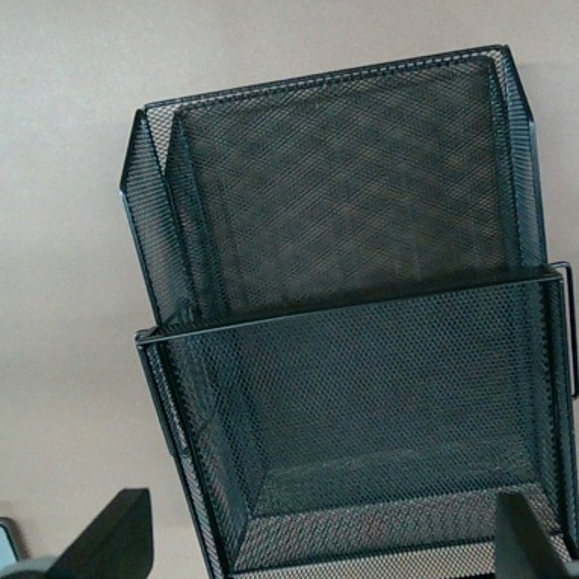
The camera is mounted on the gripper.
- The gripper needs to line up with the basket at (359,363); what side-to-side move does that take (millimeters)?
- 6 millimeters to the right
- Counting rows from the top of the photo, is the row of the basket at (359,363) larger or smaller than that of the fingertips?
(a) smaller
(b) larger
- a
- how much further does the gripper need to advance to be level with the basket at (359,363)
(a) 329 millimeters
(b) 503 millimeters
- a
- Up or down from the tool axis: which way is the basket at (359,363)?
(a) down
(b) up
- a
